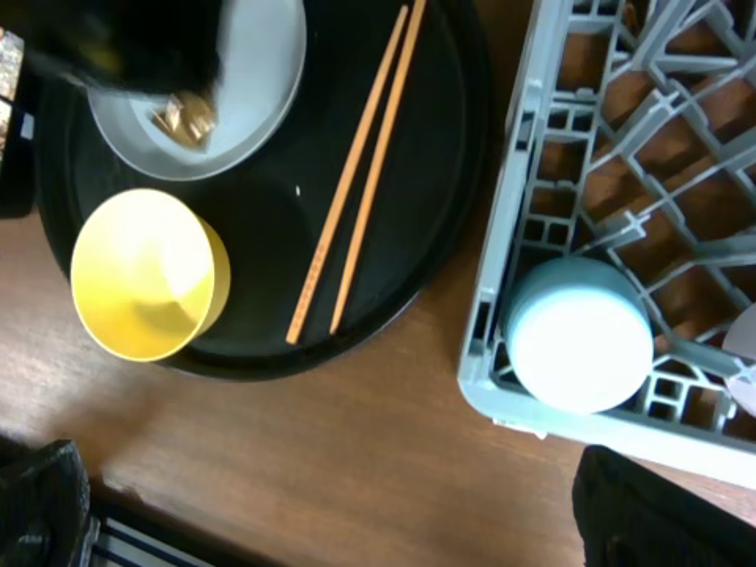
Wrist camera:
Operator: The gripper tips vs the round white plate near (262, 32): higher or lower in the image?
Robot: lower
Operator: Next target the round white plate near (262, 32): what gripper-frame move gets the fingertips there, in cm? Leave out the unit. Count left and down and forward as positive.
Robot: [+5.0, -8.3, +34.6]
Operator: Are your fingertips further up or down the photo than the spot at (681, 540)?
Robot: up
